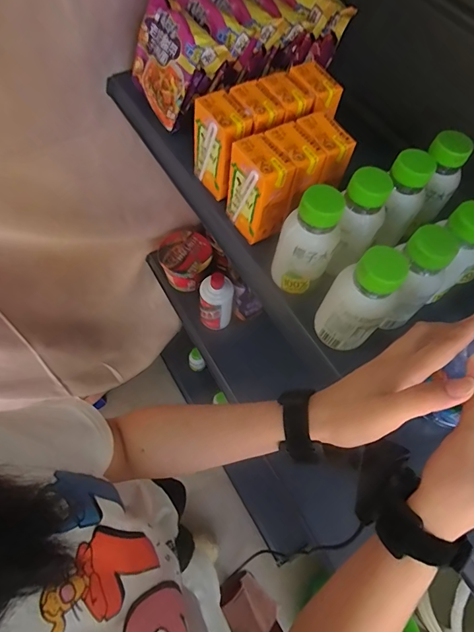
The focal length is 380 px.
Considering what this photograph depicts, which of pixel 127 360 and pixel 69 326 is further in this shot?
pixel 127 360

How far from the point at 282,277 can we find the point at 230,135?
171mm

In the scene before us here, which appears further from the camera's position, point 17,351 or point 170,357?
point 170,357

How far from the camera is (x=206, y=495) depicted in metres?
1.38

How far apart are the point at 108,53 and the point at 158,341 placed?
2.967 feet

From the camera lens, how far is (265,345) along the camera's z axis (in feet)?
3.84

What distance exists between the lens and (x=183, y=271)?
3.064 ft

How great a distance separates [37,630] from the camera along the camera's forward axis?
19.6 cm

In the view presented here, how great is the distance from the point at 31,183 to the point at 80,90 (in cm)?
20.2

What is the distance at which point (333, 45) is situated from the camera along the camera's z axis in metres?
0.57

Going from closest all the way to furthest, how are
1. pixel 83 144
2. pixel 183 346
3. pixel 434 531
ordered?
pixel 434 531 < pixel 83 144 < pixel 183 346

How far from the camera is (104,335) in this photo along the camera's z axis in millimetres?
1151

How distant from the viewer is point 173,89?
0.52 meters

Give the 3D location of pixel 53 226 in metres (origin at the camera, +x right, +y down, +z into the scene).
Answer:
(-0.397, -0.194, 0.814)

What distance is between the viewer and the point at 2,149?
23.85 inches

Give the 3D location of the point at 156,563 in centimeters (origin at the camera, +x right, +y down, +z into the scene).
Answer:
(-6.4, 19.5, 29.6)

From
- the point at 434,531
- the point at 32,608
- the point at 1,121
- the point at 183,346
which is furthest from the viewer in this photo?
the point at 183,346

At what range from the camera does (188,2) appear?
1.728 feet

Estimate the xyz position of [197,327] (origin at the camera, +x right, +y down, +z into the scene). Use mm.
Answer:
(-124, 37, 1164)

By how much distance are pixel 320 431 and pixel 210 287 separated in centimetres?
59.8

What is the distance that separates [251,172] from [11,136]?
0.44 meters

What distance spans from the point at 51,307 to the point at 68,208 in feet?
1.00
